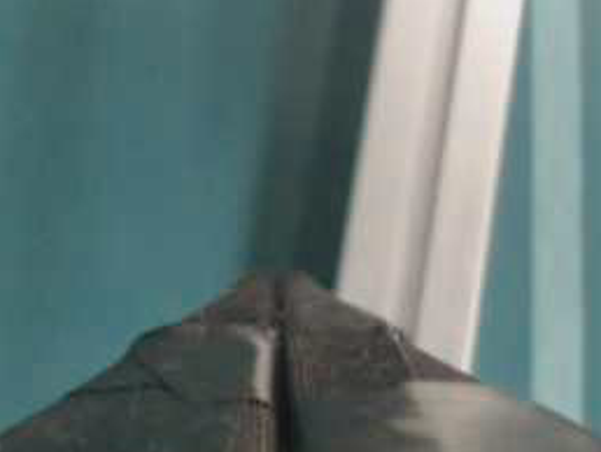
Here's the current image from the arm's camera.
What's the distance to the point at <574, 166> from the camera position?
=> Approx. 37.8 cm.
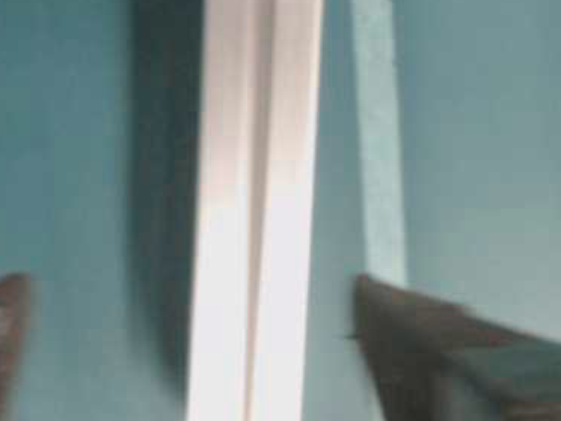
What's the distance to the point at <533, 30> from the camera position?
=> Approx. 30.7 cm.
